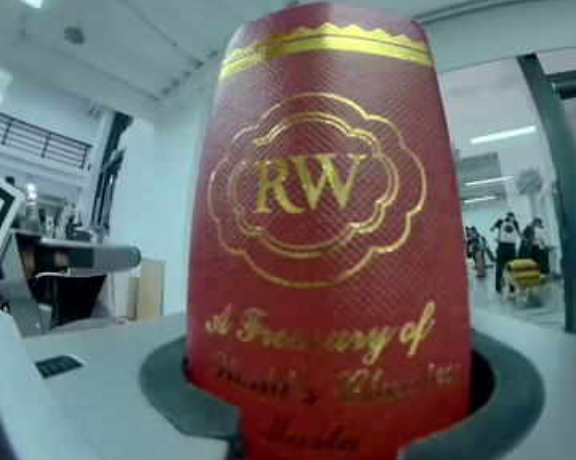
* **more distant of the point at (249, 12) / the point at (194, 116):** point at (194, 116)
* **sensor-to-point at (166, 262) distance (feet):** 8.0
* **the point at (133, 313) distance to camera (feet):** 9.3
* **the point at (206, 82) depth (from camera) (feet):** 7.6
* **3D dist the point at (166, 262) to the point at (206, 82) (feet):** 6.3
